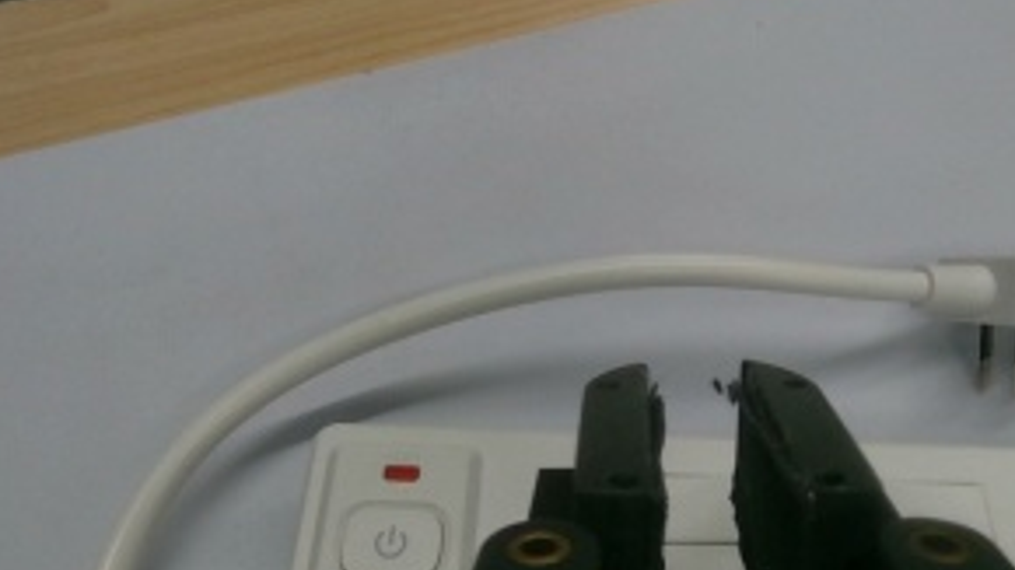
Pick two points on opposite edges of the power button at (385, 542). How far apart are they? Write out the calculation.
Physical size ≈ 1.8 cm
Opposite edges: (344, 542), (442, 542)
Size in the image = 442 - 344 = 98 px
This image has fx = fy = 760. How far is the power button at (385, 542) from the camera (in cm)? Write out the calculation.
Distance from the camera = focal length * physical size / size in the image = 760 * 1.8 / 98 = 14.0 cm
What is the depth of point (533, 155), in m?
0.221
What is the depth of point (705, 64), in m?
0.244
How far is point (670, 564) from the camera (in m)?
0.144
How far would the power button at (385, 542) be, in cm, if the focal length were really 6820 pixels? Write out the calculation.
Distance from the camera = focal length * physical size / size in the image = 6820 * 1.8 / 98 = 125.3 cm
